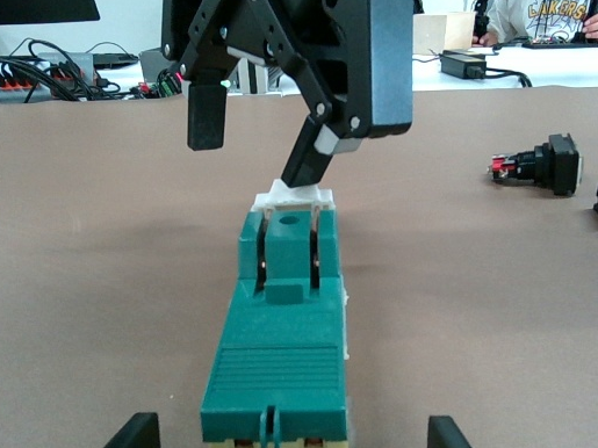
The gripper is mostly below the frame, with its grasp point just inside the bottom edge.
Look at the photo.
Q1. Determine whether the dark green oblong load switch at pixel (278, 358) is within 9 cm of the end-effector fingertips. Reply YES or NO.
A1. YES

